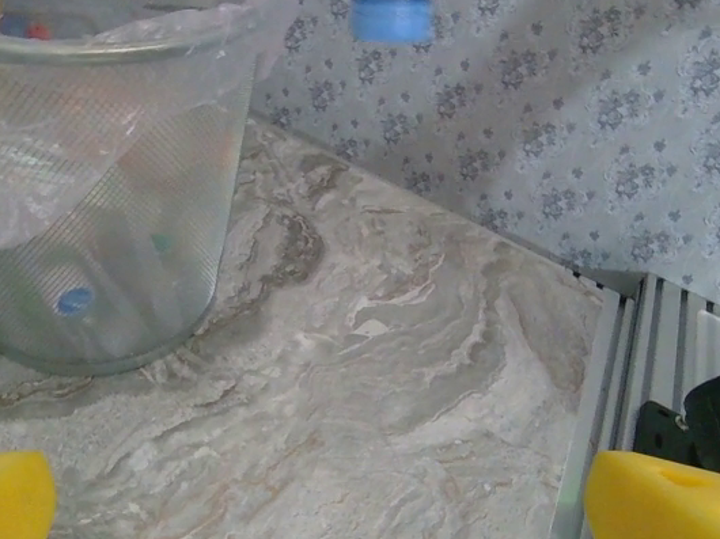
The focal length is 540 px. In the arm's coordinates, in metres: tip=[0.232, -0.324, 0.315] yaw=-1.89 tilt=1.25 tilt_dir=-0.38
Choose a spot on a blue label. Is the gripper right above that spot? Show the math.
Blue label: pixel (76, 300)
Where the gripper would land: below the picture
Gap right in the picture: about -0.131 m
Gap up in the picture: about 0.201 m
Picture right, in the arm's axes = (cos(yaw), sin(yaw)) = (cos(-1.89), sin(-1.89)) = (-0.314, -0.949)
Picture up, in the arm's axes = (-sin(yaw), cos(yaw)) = (0.949, -0.314)
Move = gap right * picture right + gap up * picture up = -0.131 * (-0.314, -0.949) + 0.201 * (0.949, -0.314) = (0.232, 0.061) m
New position = tip + move = (0.232, -0.324) + (0.232, 0.061) = (0.464, -0.263) m
Distance to move = sqrt(0.232^2 + 0.061^2) = 0.240 m
Lined up (within 0.02 m)? 0.240 >= 0.02, so no
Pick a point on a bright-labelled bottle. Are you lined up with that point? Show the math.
Bright-labelled bottle: pixel (393, 10)
Where the gripper would land: below the picture
Gap right in the picture: about 0.024 m
Gap up in the picture: about 0.174 m
Picture right, in the arm's axes = (cos(yaw), sin(yaw)) = (cos(-1.89), sin(-1.89)) = (-0.314, -0.949)
Picture up, in the arm's axes = (-sin(yaw), cos(yaw)) = (0.949, -0.314)
Move = gap right * picture right + gap up * picture up = 0.024 * (-0.314, -0.949) + 0.174 * (0.949, -0.314) = (0.158, -0.077) m
New position = tip + move = (0.232, -0.324) + (0.158, -0.077) = (0.390, -0.401) m
Distance to move = sqrt(0.158^2 + (-0.077)^2) = 0.176 m
Lined up (within 0.02 m)? 0.176 >= 0.02, so no
